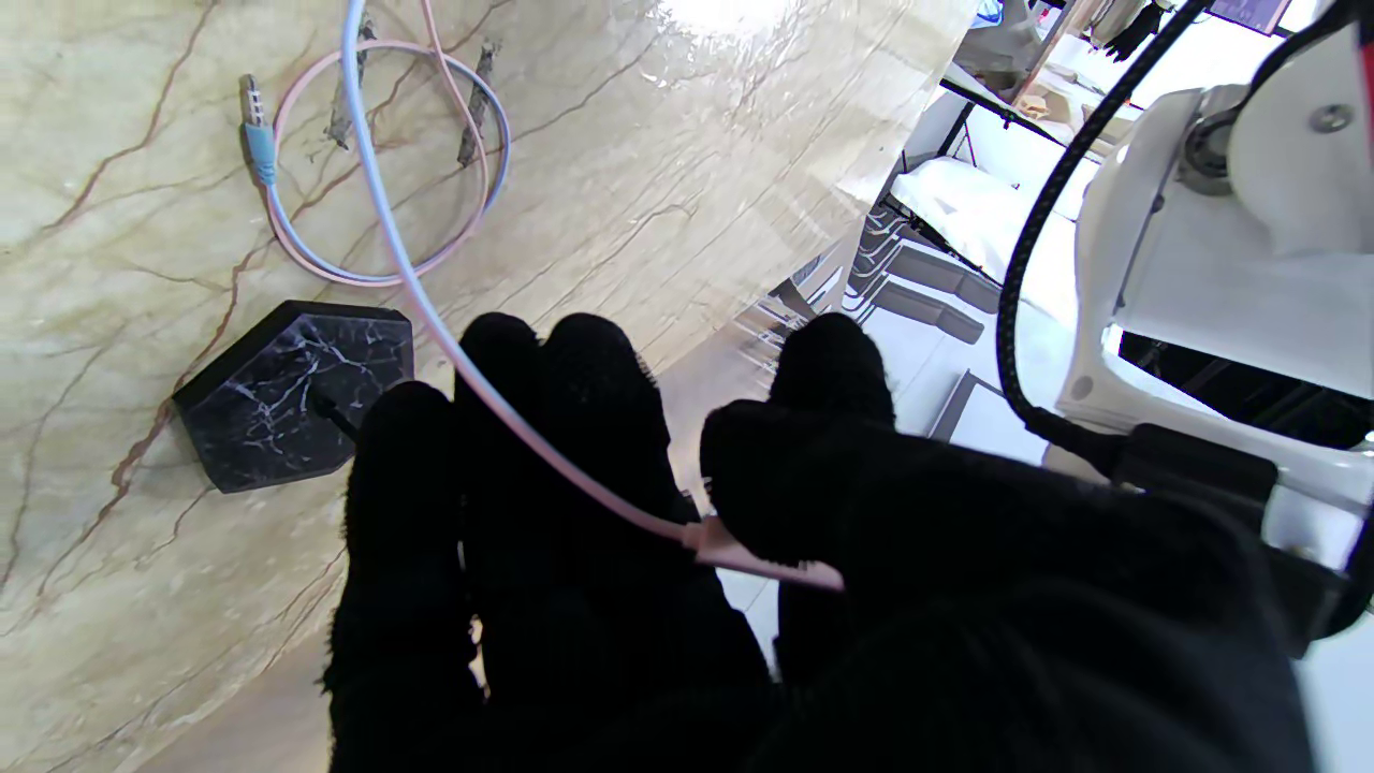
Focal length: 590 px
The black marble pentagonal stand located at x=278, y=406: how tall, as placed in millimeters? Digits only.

17

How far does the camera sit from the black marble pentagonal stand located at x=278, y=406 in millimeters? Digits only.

229

